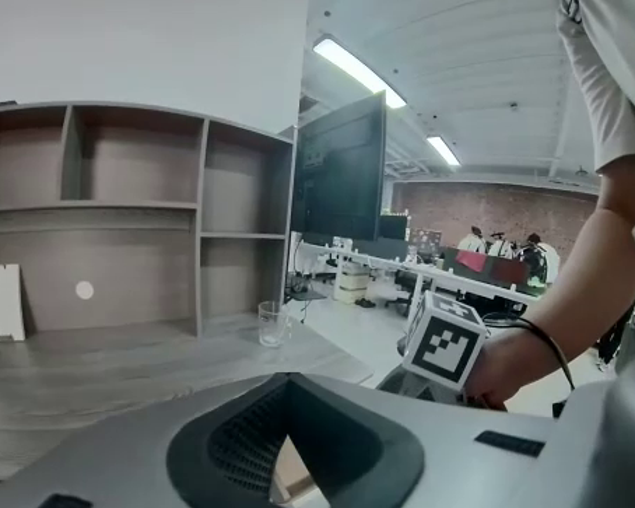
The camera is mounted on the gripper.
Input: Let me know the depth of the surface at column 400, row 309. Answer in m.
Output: Looks like 3.042 meters.
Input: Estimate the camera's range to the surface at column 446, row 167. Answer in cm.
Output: About 429.3 centimeters from the camera.
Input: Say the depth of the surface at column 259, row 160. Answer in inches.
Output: Approximately 25.5 inches.
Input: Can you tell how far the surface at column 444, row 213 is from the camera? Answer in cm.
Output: Maybe 445.6 centimeters.
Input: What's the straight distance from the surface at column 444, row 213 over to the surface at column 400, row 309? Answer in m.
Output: It's about 2.743 meters.
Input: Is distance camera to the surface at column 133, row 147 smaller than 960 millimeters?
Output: yes
